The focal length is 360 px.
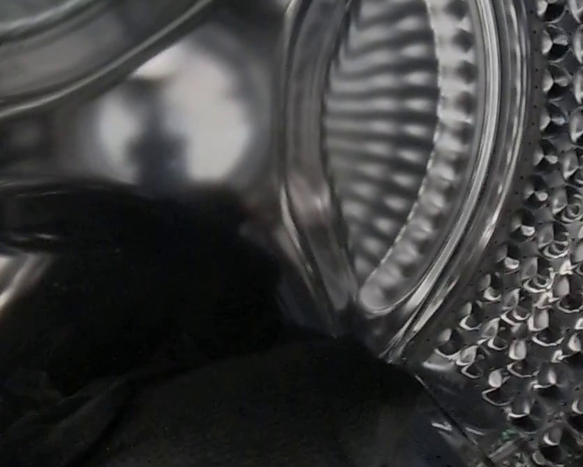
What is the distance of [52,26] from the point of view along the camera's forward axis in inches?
5.17

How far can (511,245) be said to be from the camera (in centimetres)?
26.4

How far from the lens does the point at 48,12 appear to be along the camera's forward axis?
0.421ft

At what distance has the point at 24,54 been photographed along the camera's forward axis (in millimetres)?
131
